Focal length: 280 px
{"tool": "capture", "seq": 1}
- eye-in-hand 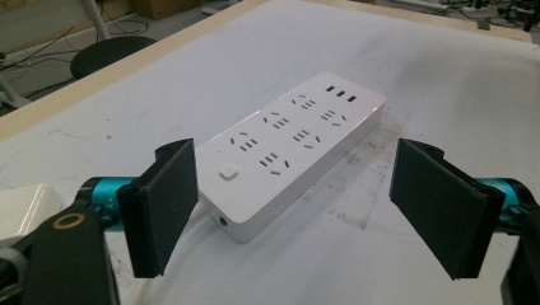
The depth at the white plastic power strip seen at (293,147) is 9.5 in.
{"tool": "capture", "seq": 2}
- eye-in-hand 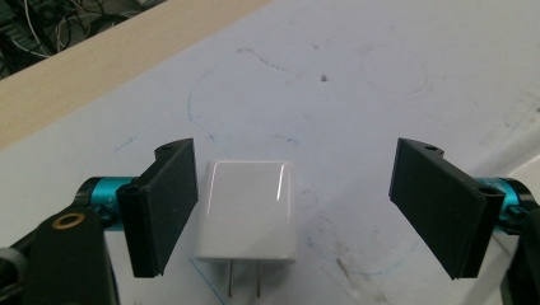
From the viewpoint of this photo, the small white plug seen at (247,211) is 5.2 in away.
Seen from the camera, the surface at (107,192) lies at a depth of 3.1 in.
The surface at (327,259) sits 5.6 in from the camera.
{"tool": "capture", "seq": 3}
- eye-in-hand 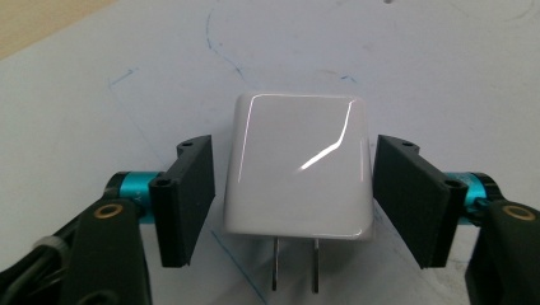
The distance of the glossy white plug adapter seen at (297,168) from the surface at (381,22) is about 4.0 in.
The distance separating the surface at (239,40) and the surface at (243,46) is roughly 0.2 in.
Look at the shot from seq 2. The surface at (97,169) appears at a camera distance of 6.7 in.
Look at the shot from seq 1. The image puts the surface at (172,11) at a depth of 103.3 in.
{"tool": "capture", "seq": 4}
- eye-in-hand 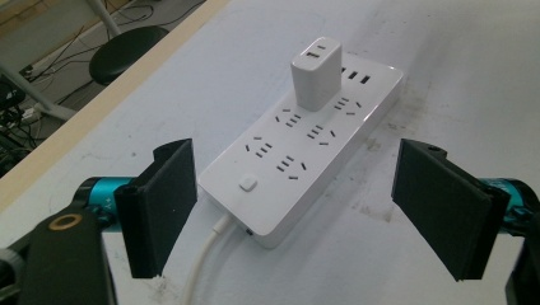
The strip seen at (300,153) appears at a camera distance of 9.3 in.
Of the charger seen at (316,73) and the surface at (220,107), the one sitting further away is the surface at (220,107).
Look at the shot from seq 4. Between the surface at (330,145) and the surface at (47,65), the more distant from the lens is the surface at (47,65).
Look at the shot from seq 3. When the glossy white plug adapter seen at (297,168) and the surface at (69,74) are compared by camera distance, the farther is the surface at (69,74).
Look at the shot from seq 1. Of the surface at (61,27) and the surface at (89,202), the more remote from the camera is the surface at (61,27).
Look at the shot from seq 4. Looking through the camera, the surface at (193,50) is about 17.2 in away.
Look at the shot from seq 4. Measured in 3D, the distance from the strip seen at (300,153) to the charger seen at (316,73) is 2.7 in.
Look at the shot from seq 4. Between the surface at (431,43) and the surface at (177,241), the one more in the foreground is the surface at (177,241).
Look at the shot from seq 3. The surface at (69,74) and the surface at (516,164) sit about 8.0 in from each other.
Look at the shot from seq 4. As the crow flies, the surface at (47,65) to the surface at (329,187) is 101.4 in.
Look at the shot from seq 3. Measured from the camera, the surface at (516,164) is 4.3 in away.
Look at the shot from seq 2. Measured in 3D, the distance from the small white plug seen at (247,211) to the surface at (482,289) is 4.9 in.
